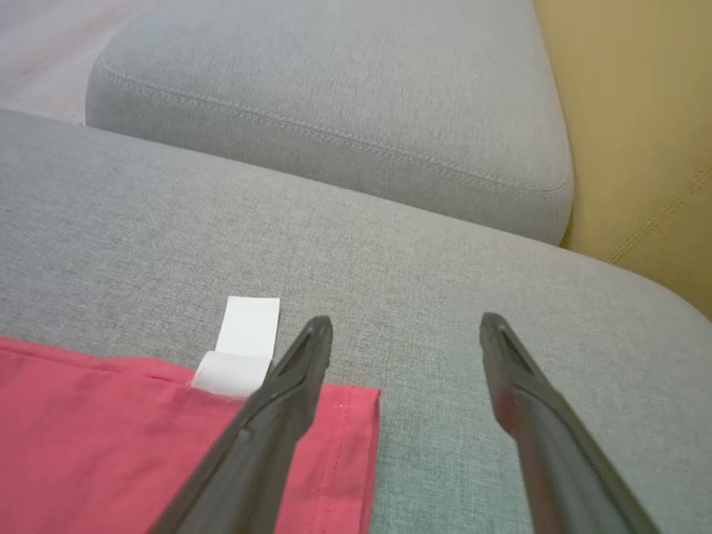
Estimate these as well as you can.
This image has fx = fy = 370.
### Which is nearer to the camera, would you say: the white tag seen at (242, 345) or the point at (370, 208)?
white tag seen at (242, 345)

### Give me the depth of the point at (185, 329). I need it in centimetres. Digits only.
17.7

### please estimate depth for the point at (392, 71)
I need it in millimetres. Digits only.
411

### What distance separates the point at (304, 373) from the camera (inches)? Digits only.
3.4

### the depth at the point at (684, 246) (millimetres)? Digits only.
320

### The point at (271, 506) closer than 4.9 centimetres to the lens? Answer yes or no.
no

